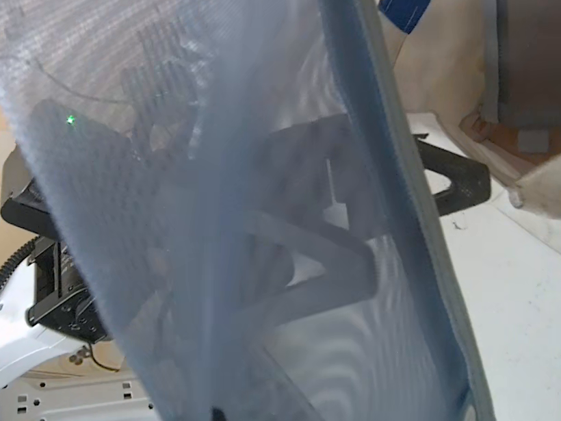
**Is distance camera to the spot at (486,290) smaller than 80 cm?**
yes

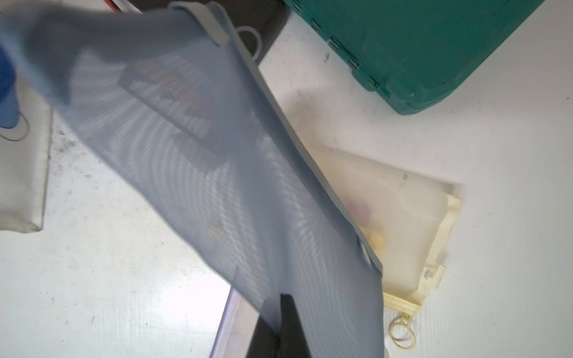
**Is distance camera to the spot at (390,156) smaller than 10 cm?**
no

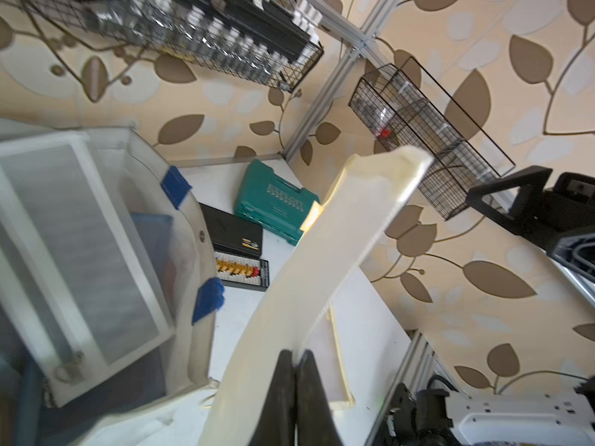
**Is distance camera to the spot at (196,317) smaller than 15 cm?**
no

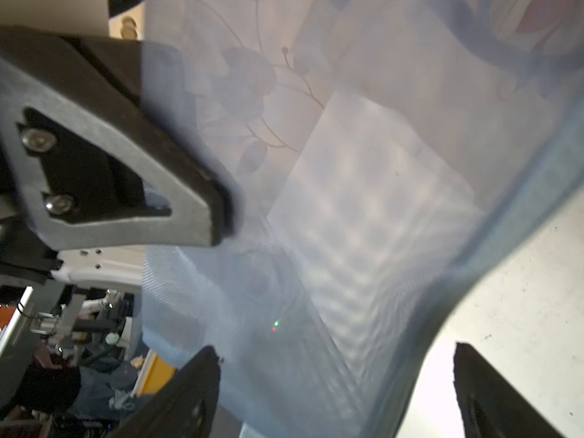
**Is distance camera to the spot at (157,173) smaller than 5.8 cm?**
no

